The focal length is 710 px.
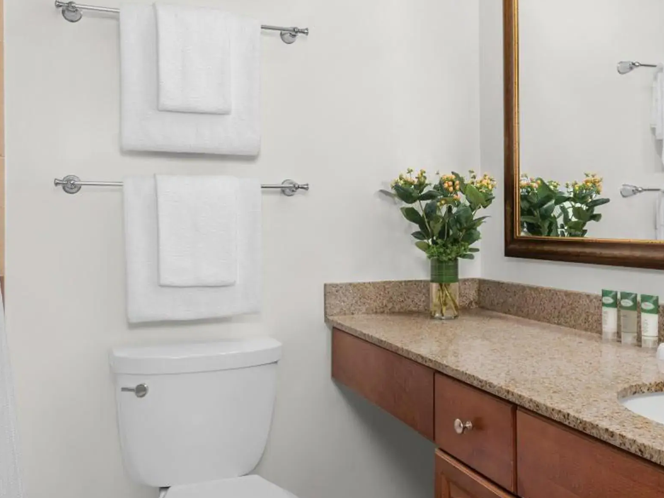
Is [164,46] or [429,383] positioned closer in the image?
[429,383]

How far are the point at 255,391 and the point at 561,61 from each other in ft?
4.17

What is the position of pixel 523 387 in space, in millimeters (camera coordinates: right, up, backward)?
(343, -246, -1262)

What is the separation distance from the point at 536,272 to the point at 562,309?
18 centimetres

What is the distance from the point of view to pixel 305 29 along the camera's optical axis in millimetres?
2147

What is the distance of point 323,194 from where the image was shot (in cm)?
221

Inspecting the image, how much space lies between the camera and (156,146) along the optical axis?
1.99 metres

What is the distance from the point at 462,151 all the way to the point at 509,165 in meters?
0.21

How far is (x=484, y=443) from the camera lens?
1.37 metres

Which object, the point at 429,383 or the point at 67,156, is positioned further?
the point at 67,156

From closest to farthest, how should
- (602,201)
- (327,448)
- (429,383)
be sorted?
1. (429,383)
2. (602,201)
3. (327,448)

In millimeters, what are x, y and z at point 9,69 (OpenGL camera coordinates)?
(-841, 473, -1900)

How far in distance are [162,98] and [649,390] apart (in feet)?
4.62

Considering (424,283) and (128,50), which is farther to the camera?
(424,283)

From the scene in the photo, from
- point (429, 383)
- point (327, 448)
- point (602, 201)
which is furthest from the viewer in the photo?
point (327, 448)

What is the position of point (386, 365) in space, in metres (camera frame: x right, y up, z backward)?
(0.14, -0.30, -1.83)

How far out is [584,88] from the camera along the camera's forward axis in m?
1.92

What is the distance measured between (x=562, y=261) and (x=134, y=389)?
1214 millimetres

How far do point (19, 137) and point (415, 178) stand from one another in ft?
3.79

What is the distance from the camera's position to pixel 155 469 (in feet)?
6.22

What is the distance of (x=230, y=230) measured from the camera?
6.62ft

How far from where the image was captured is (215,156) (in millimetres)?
2071

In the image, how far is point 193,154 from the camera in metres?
2.06
